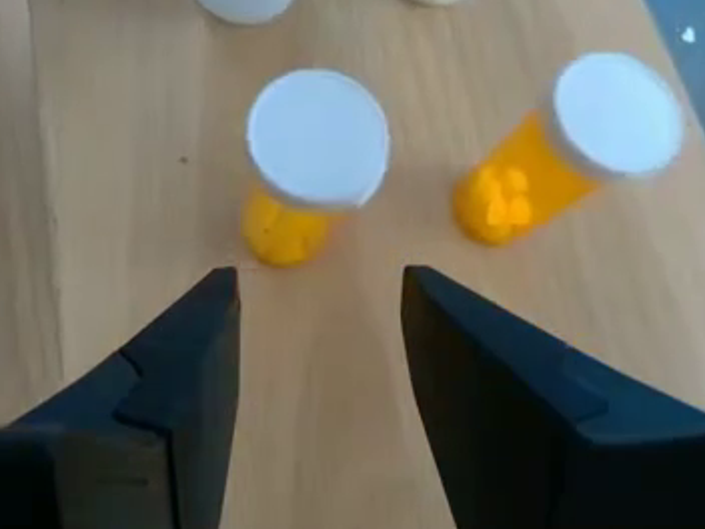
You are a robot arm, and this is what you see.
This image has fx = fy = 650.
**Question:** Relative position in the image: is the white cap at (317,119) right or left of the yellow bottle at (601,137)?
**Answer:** Left

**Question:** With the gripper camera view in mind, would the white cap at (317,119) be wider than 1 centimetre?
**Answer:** Yes

